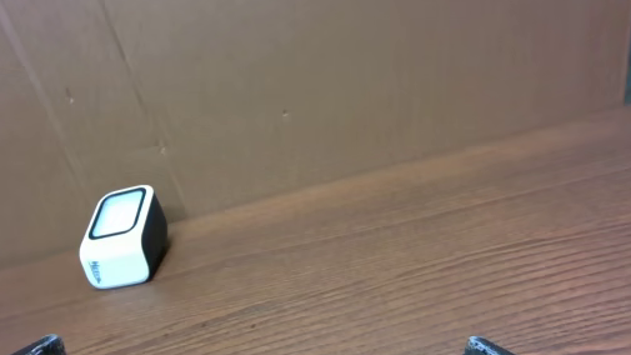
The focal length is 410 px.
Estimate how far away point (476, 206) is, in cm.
45.2
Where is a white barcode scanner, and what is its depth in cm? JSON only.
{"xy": [124, 243], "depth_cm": 49.8}
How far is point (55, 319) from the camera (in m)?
0.499
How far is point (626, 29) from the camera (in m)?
0.532
